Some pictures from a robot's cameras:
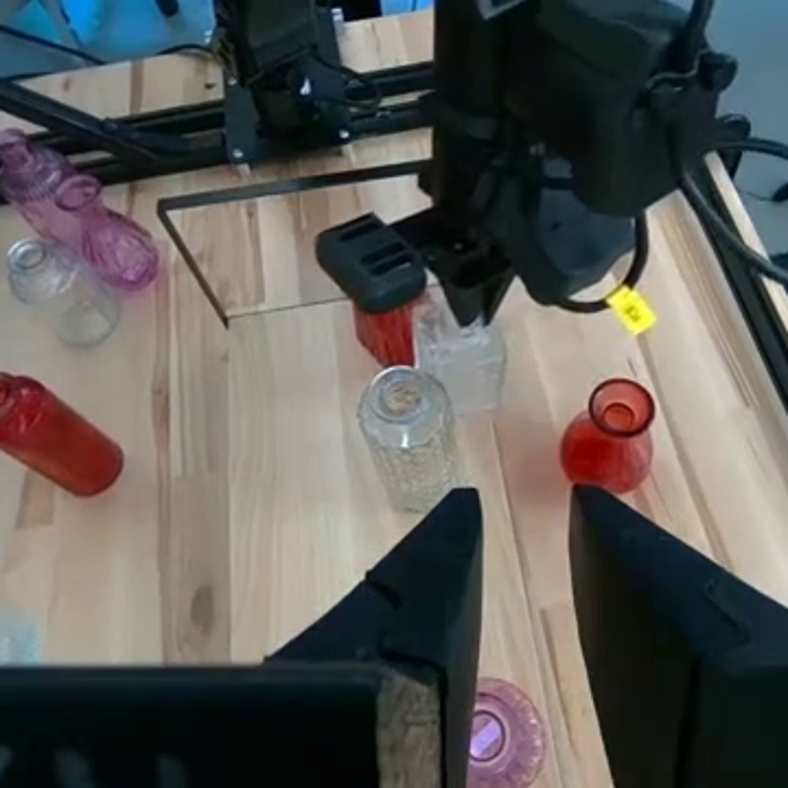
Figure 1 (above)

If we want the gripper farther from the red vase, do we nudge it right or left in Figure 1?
left
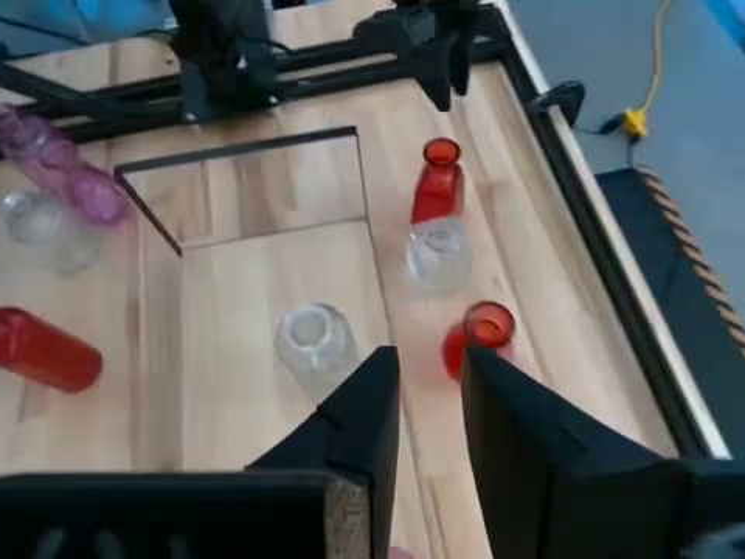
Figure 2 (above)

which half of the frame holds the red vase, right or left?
left
